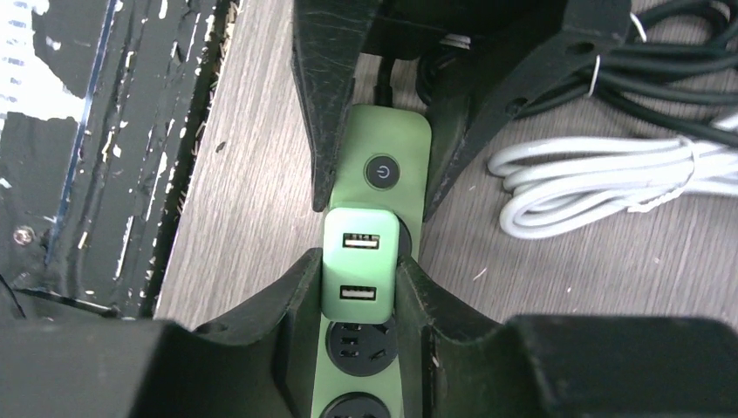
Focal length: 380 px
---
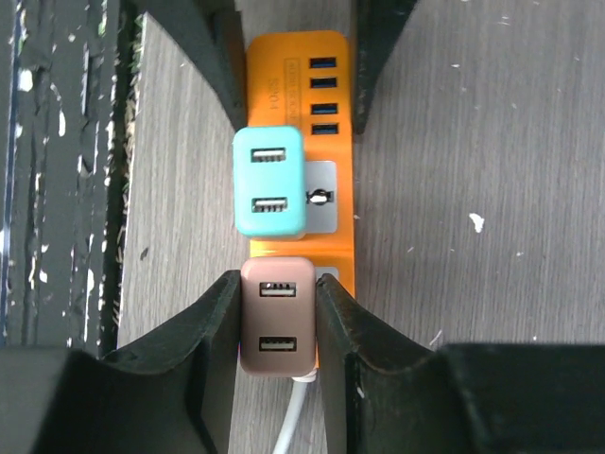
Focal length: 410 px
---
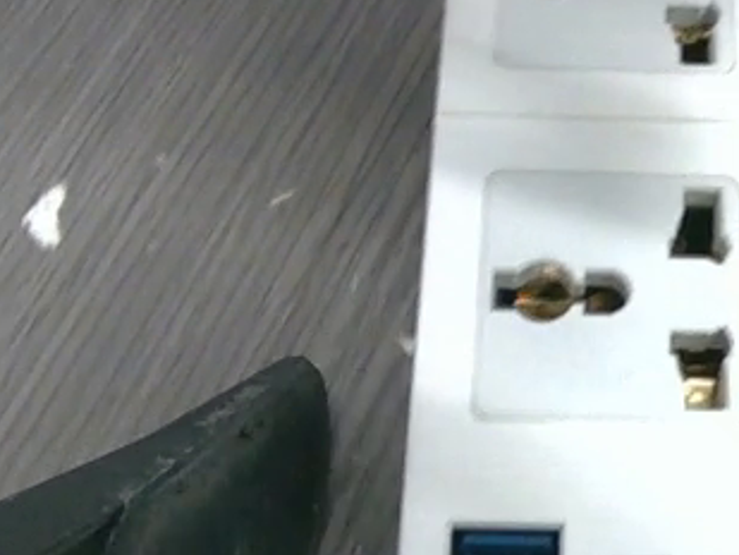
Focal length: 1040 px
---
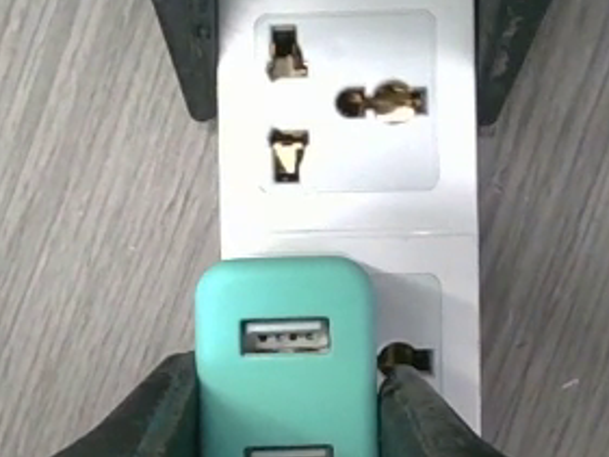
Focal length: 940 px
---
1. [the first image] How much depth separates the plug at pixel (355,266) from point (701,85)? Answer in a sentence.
Along the optical axis, point (701,85) is offset behind the plug at pixel (355,266) by 8.2 cm.
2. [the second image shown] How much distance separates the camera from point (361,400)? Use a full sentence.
The distance between the camera and point (361,400) comes out to 6.8 cm.
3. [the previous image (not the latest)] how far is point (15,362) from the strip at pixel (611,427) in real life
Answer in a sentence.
In the real scene, the strip at pixel (611,427) and point (15,362) are separated by 9.5 cm, point to point.
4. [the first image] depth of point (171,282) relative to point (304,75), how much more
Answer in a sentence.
Along the optical axis, point (171,282) lies beyond point (304,75) by 9.3 cm.
